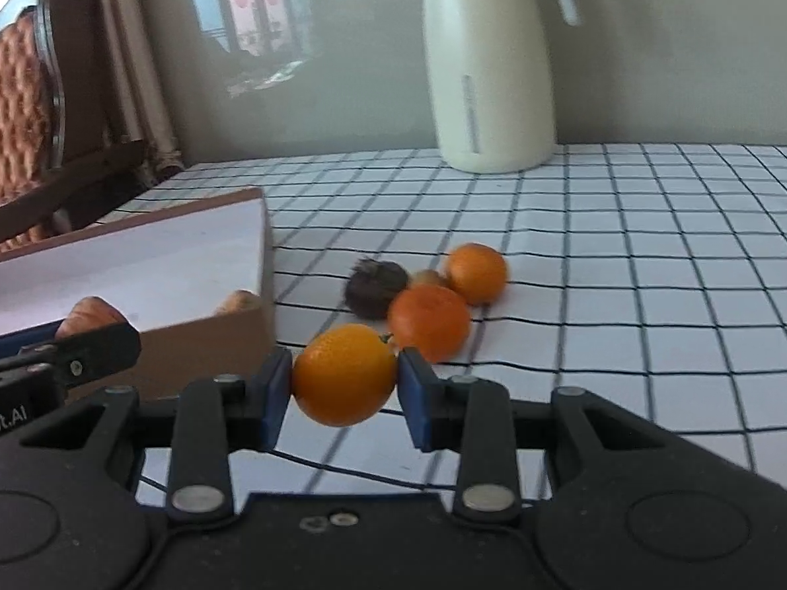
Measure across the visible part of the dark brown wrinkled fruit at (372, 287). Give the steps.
Physical size ≈ 3.9 cm
Opposite edges: (355, 314), (390, 262)
Size in the image = √((390 - 355)² + (314 - 262)²) = 63 px
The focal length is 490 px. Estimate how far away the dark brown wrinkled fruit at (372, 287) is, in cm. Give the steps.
Depth = focal length · physical size / size in the image = 490 · 3.9 / 63 = 30.3 cm
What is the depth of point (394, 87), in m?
0.635
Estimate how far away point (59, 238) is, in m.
0.428
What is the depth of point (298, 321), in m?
0.315
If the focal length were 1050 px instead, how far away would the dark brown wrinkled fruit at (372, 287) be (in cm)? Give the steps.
Depth = focal length · physical size / size in the image = 1050 · 3.9 / 63 = 65.0 cm
